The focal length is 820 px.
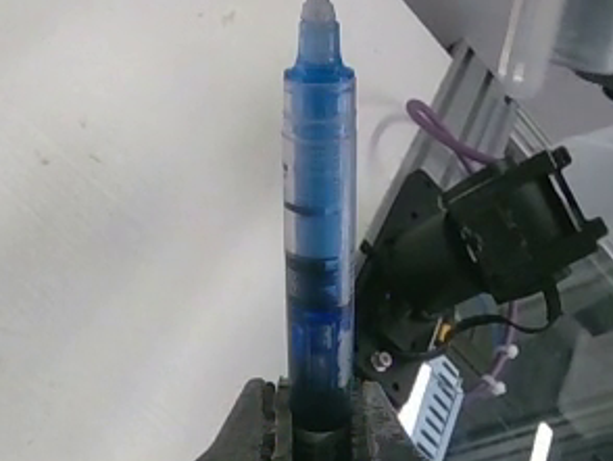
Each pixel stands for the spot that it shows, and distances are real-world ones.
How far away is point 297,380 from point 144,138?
1.254 feet

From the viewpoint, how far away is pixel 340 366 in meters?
0.120

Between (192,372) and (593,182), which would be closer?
(192,372)

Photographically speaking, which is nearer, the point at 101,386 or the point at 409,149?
the point at 101,386

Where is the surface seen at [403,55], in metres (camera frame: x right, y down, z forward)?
(0.083, -0.148, 0.710)

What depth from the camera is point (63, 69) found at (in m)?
0.466

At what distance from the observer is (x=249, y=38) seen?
1.916 feet

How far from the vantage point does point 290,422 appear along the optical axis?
119 mm

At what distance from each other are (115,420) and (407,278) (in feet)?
0.753

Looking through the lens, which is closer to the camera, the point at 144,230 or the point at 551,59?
the point at 551,59

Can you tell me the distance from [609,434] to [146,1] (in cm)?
54.5

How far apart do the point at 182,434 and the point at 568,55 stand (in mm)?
360

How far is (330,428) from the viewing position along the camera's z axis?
121 mm

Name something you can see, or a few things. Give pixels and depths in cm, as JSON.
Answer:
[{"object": "blue-barrelled pen", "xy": [315, 186], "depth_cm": 10.9}]

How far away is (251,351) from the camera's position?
0.470 m

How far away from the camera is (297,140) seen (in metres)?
0.108

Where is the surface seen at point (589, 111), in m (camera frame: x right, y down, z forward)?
(0.276, -0.115, 0.802)

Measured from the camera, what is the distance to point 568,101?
0.804 m
